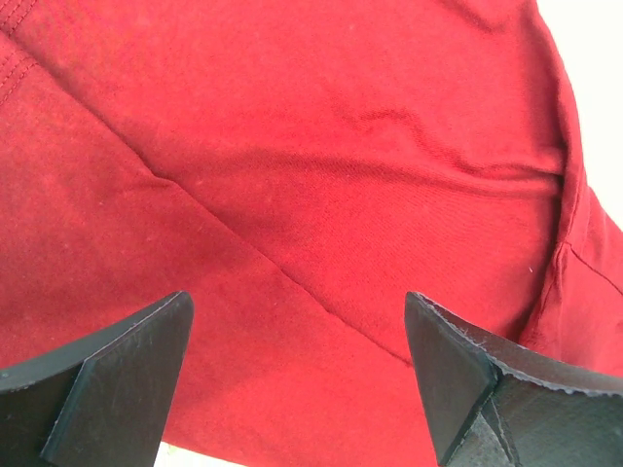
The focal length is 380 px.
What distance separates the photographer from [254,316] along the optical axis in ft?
0.73

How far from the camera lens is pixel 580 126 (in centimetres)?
28.0

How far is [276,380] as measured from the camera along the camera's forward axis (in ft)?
0.78

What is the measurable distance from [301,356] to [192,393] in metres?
0.07

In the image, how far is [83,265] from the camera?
7.33 inches

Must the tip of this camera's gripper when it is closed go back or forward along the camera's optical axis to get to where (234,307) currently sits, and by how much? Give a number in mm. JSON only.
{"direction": "forward", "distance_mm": 69}

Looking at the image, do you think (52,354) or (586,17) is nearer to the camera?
(52,354)

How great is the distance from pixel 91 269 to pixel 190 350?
68 millimetres

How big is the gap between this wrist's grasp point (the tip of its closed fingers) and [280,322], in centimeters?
8.7

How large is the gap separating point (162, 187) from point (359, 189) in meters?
0.11

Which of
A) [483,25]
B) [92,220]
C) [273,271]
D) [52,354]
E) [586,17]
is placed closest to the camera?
[52,354]

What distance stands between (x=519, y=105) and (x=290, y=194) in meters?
0.18

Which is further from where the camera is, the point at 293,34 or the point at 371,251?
the point at 371,251

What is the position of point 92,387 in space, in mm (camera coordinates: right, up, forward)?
(-48, -33, 81)

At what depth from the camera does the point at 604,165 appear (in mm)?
317

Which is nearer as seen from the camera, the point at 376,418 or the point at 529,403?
the point at 529,403

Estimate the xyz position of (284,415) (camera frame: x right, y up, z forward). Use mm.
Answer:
(-22, -117, 246)

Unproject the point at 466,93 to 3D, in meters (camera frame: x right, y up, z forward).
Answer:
(0.099, 0.095, 0.251)

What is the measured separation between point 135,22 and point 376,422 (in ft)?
0.92

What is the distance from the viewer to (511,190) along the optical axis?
0.28 m

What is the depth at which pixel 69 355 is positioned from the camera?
0.09 metres

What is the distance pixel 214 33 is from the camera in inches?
7.43

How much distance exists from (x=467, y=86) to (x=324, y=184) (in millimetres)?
121

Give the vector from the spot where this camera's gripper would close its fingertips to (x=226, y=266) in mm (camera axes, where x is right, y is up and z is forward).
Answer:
(-43, 8, 63)

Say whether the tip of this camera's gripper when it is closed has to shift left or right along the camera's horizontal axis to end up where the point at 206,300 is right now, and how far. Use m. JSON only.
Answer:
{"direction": "left", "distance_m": 0.054}

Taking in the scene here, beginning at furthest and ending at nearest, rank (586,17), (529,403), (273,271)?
(586,17), (273,271), (529,403)

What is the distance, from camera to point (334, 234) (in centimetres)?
23.5
